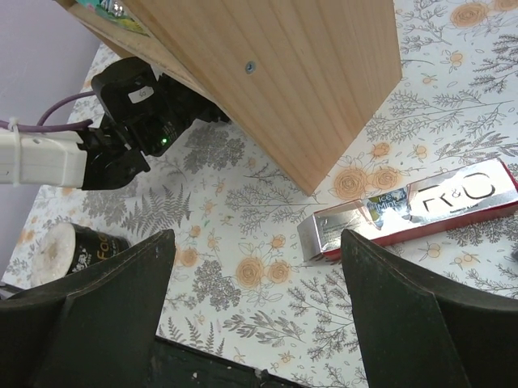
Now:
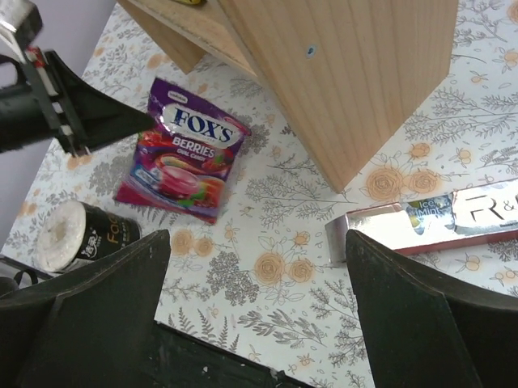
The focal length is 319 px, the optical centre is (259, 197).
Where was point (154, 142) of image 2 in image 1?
moved
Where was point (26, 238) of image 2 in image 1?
[25, 264]
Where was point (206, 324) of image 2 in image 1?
[194, 331]
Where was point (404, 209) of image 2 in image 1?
[364, 205]
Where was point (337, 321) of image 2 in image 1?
[314, 317]
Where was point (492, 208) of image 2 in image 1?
[442, 197]
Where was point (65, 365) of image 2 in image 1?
on the gripper
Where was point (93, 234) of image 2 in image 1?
[83, 252]
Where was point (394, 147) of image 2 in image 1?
[357, 149]
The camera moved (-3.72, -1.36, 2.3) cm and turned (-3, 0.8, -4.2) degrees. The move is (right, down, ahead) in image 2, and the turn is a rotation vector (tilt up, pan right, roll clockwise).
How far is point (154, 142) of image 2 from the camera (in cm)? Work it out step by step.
Match in image 1: it moved, so can't triangulate
Depth ≈ 37.5 cm
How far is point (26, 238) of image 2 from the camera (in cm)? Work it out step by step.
Match in image 1: (25, 264)
Lens distortion: small
Corrected for the turn = (25, 264) rotated by (3, -0.8, 4.2) degrees = (16, 230)
Disparity in x = 16 - 26 = -10 px
Pixels from centre = 16 - 259 = -243 px
Depth = (focal length · move right - pixels from centre · move ahead) / disparity = (319 · (-3.72) - (-243) · 2.3) / (-10) = (-1186.68 - (-558.9)) / (-10) = -627.78 / (-10) = 62.8 cm
